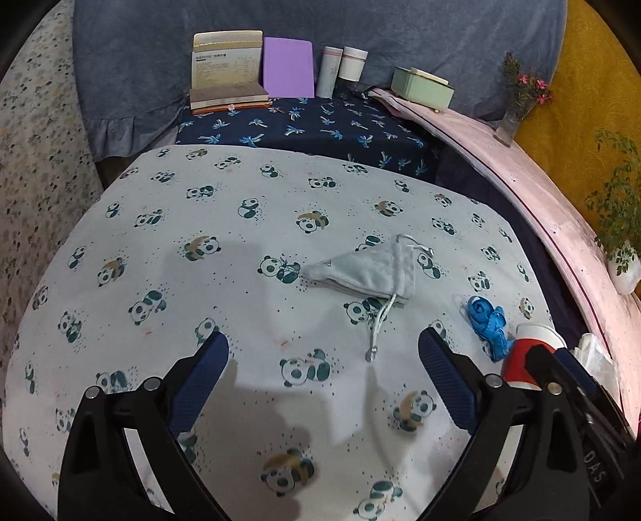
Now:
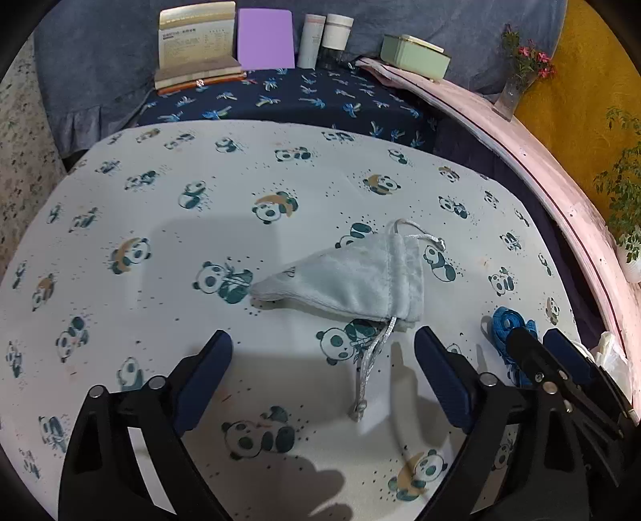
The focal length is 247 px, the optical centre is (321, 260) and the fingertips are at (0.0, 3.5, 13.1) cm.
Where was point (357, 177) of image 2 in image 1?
[370, 203]
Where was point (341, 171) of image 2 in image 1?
[358, 197]
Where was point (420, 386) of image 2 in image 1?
[413, 344]
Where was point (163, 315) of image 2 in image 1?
[235, 289]
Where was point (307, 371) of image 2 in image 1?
[338, 327]
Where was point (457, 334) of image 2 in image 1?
[441, 313]
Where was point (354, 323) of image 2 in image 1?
[368, 300]
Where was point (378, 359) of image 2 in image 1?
[384, 323]
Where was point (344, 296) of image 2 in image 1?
[363, 279]
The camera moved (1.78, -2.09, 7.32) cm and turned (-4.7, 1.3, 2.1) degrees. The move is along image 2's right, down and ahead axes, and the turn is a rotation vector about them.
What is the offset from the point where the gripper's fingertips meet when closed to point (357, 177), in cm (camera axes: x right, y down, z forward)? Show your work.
In image 1: (370, 203)
Lens distortion: small
With the camera's turn undone = (370, 203) rotated by (4.7, -1.3, -2.1) degrees = (363, 180)
Parallax in x = 363 - 357 = 6 px, too small to triangulate
Depth by eye ≈ 21.8 cm
Right of the camera ≈ 3.3 cm
Down from the camera ≈ -7.6 cm
Offset = (right, down, depth) - fingertips = (3.3, -7.6, 21.8) - (0.0, 3.5, 13.1) = (3.3, -11.1, 8.7) cm
Between the fingers? no
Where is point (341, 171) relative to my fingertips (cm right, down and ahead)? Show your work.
In image 1: (358, 197)
Lens distortion: small
With the camera's turn undone = (358, 197) rotated by (4.7, -1.3, -2.1) degrees = (350, 174)
Parallax in x = 350 - 341 = 9 px, too small to triangulate
Depth by eye ≈ 21.9 cm
Right of the camera ≈ 1.8 cm
Down from the camera ≈ -8.3 cm
Offset = (right, down, depth) - fingertips = (1.8, -8.3, 21.9) - (0.0, 3.5, 13.1) = (1.8, -11.8, 8.8) cm
Between the fingers? no
